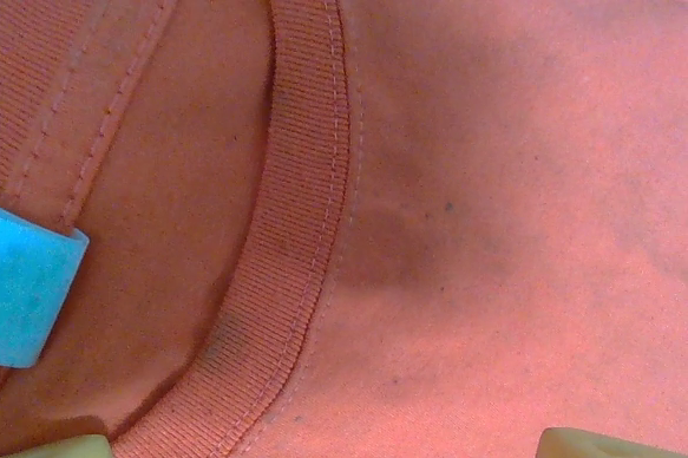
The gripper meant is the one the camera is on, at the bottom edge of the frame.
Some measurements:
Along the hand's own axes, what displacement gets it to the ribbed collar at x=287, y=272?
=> 0.8 cm to the left, 2.9 cm up and 2.6 cm forward
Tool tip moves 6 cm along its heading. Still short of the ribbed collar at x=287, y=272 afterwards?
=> no
